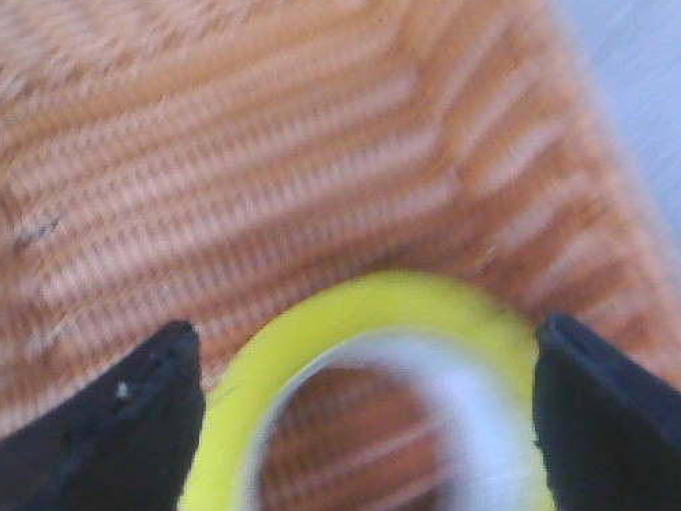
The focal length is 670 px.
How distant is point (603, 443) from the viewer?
0.316 feet

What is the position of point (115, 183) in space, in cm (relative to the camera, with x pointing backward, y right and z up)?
(-27.3, -9.0, 2.9)

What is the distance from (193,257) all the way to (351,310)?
0.082 metres

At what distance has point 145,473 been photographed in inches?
3.86

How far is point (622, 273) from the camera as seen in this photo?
0.731ft

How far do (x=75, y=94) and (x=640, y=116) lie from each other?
0.804ft

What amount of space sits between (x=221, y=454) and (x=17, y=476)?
0.482 feet

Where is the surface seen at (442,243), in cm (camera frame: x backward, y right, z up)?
(-27.2, 4.2, 0.5)

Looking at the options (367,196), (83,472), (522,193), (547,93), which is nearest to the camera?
(83,472)

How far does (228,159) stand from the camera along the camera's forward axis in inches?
10.87

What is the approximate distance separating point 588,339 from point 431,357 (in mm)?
132

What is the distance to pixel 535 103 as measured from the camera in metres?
0.235

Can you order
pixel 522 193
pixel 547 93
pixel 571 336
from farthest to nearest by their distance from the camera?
pixel 522 193, pixel 547 93, pixel 571 336

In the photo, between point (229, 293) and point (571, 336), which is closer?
point (571, 336)

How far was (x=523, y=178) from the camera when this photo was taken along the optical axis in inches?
9.79

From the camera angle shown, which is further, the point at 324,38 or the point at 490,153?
the point at 324,38

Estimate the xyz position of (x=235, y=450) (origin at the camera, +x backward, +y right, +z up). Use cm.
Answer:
(-20.7, -3.1, -5.7)

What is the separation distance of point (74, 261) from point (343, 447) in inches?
4.93

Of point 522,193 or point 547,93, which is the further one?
point 522,193

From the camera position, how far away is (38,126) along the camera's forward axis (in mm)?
276

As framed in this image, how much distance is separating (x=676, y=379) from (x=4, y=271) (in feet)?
0.770

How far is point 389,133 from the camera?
0.279m

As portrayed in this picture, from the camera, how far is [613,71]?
0.987 ft
